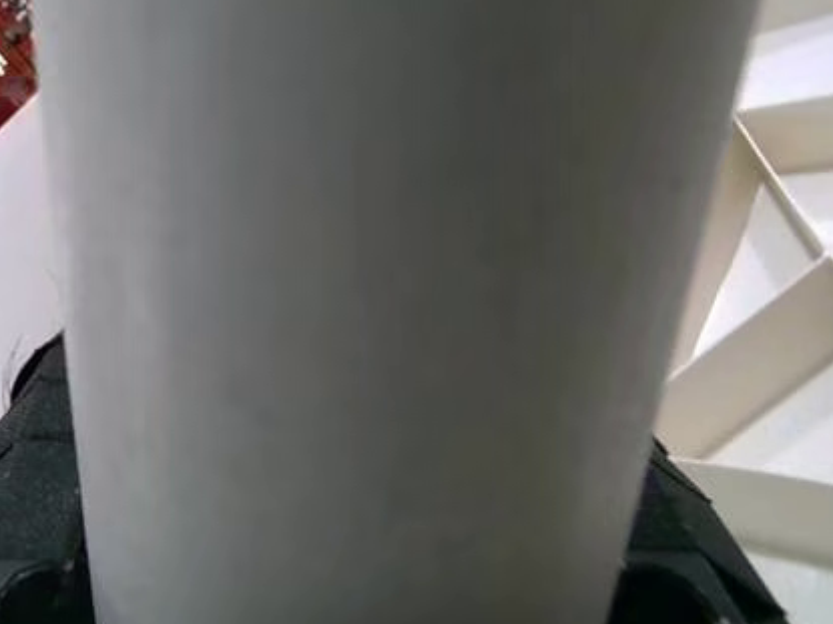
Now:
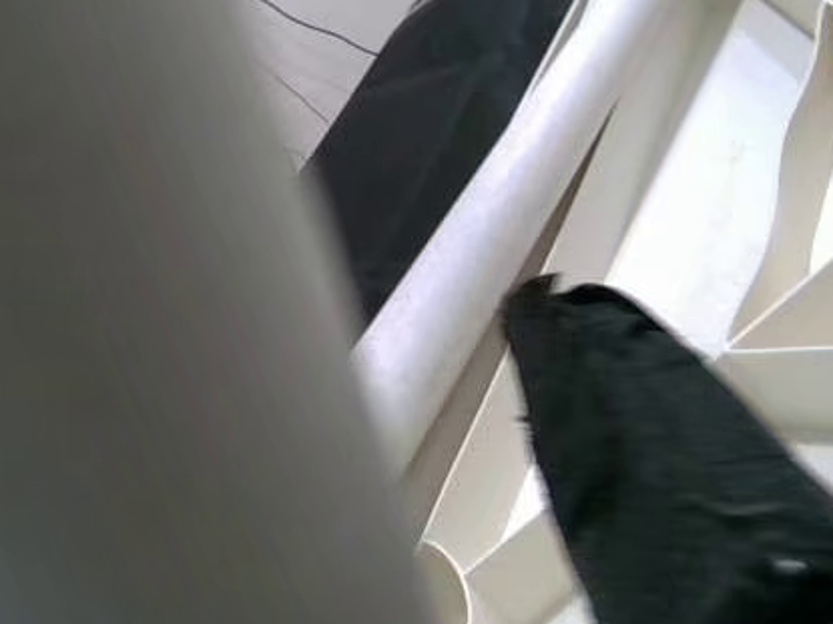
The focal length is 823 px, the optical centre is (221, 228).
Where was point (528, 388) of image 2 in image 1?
on the gripper
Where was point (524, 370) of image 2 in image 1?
on the gripper
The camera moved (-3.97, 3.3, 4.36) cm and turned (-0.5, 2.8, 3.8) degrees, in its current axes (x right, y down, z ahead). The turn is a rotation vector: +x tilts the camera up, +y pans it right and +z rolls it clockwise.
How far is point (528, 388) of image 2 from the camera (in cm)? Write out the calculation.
In image 1: it moves with the camera, so can't triangulate
Depth by eye ~ 9.2 cm
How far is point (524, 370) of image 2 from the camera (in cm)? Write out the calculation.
In image 1: it moves with the camera, so can't triangulate
Depth by eye ~ 9.4 cm
